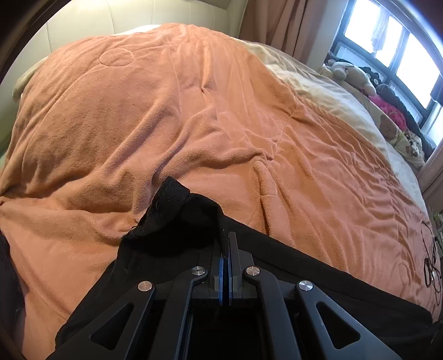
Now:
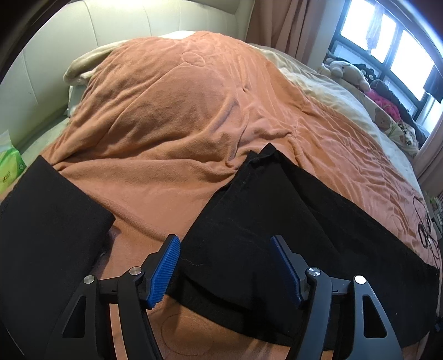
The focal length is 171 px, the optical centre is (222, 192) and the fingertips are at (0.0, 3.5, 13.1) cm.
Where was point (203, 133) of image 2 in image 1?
[98, 173]
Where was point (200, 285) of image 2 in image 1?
out of view
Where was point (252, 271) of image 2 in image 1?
out of view
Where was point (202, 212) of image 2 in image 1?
[90, 291]
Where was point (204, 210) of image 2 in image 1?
[92, 290]
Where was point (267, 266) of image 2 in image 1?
out of view
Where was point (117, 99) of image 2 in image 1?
[25, 130]
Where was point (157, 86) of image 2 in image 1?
[55, 109]
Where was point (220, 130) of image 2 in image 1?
[125, 164]
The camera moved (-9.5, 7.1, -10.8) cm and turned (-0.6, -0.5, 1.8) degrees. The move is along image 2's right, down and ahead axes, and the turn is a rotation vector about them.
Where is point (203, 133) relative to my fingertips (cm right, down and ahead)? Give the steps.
Same point in image 1: (98, 173)
Lens distortion: too large to triangulate
Depth: about 24.7 cm
Right of the camera: about -2.8 cm
Down from the camera: about -8.8 cm
From the fingertips = (right, down, depth) - fingertips = (-2.8, -8.8, 24.7) - (0.0, 3.5, 13.1) = (-2.8, -12.3, 11.6) cm
Between the fingers? no
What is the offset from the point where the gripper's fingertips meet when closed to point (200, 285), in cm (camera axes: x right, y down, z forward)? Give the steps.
Same point in image 1: out of view, so can't triangulate
Depth: about 15.4 cm
Right of the camera: about -2.2 cm
Down from the camera: about 9.5 cm
From the fingertips = (right, down, depth) - fingertips = (-2.2, 9.5, 15.4) - (0.0, 3.5, 13.1) = (-2.2, 6.0, 2.3) cm
Between the fingers? no
